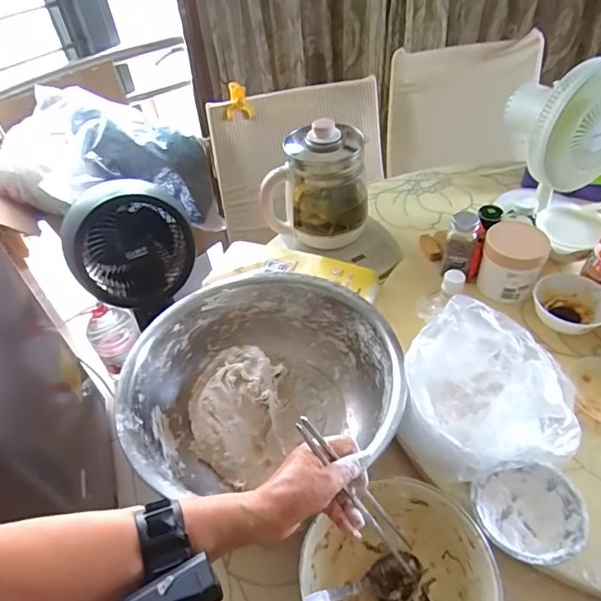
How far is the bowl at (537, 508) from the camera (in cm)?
54.5
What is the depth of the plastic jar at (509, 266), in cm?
79.9
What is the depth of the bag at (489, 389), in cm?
59.5
